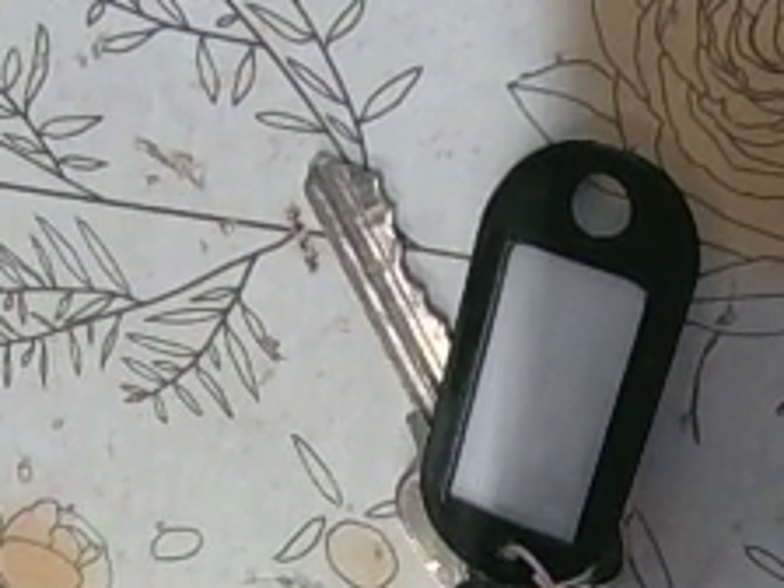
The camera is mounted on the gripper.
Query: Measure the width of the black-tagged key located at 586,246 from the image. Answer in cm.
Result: approximately 2.1 centimeters
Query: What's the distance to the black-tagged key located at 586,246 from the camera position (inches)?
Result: approximately 5.2 inches
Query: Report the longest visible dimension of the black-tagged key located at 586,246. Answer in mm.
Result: approximately 46 millimeters
